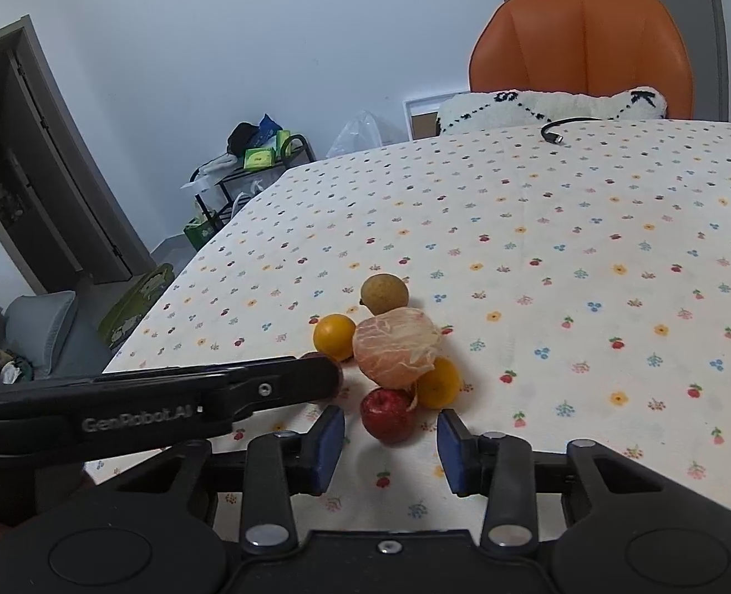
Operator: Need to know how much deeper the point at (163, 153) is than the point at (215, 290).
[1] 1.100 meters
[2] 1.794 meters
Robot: [2] 1.794 meters
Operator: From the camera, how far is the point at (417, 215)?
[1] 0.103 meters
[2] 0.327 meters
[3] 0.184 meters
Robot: [2] 0.327 meters
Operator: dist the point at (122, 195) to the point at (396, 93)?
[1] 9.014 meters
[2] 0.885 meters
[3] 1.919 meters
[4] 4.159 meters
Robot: [3] 1.919 meters
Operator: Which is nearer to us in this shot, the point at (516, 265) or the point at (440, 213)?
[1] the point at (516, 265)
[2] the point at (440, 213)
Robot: [1] the point at (516, 265)
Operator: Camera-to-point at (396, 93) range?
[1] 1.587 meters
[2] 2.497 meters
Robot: [1] 1.587 meters
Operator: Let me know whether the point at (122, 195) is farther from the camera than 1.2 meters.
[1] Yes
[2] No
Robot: [1] Yes
